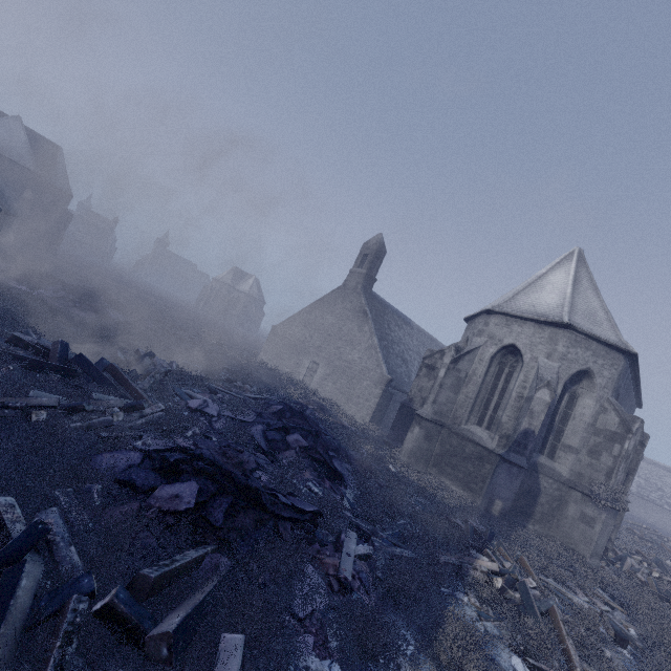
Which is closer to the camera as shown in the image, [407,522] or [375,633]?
[375,633]

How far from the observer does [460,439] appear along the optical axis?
13211mm

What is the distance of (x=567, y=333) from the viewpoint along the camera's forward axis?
12.3 metres

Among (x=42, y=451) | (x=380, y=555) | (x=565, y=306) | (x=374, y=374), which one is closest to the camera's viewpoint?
(x=42, y=451)

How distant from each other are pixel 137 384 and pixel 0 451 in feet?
17.0

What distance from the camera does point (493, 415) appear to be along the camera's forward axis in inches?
525

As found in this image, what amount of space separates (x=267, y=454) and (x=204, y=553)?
14.2 feet

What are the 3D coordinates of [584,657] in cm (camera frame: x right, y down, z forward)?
(401, 520, 541)

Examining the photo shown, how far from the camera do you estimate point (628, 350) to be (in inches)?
482

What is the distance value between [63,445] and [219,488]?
2216mm

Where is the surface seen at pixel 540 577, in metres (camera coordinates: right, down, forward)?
(5.05, 5.96, 8.27)

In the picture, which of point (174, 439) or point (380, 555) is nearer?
point (380, 555)

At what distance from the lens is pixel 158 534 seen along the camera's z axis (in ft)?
12.7

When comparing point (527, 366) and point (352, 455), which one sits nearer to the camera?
point (352, 455)

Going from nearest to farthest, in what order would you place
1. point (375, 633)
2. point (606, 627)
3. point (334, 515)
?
point (375, 633)
point (334, 515)
point (606, 627)

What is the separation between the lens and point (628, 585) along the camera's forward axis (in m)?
10.3

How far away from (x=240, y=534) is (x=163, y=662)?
2.06 metres

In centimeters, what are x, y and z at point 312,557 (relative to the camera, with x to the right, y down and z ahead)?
(-32, 315, 477)

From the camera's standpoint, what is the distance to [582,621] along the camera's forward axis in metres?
6.92

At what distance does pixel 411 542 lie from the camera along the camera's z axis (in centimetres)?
695

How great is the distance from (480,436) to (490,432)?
0.45 meters

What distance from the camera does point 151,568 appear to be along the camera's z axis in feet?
10.1

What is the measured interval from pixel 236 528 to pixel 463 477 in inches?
425
